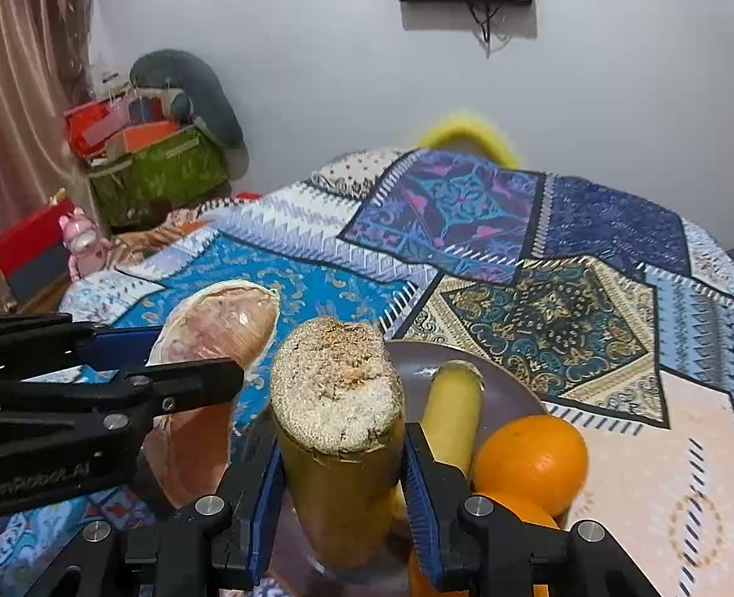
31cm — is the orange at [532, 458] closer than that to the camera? Yes
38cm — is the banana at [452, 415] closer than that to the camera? Yes
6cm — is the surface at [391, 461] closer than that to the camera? No
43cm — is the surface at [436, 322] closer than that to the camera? Yes
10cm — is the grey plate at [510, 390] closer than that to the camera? No
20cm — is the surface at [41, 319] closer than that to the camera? Yes
